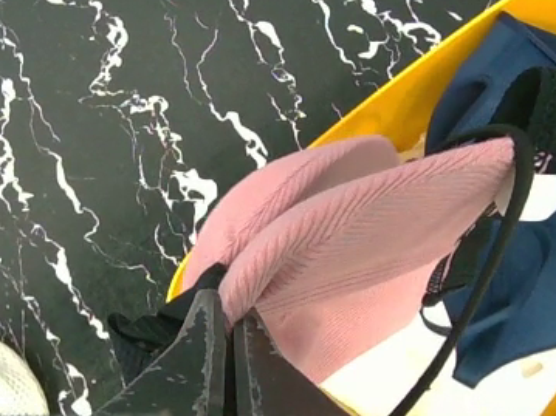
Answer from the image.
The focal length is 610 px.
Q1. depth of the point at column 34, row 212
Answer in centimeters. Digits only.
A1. 47.9

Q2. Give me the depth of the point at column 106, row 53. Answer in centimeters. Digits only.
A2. 49.0

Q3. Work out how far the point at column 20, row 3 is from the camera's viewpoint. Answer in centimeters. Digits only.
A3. 51.4

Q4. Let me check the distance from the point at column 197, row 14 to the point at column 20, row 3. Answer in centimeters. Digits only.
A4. 16.3

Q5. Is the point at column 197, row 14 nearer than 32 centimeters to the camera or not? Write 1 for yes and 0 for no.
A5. 0

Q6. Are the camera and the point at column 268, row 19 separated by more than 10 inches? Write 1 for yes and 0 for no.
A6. 1

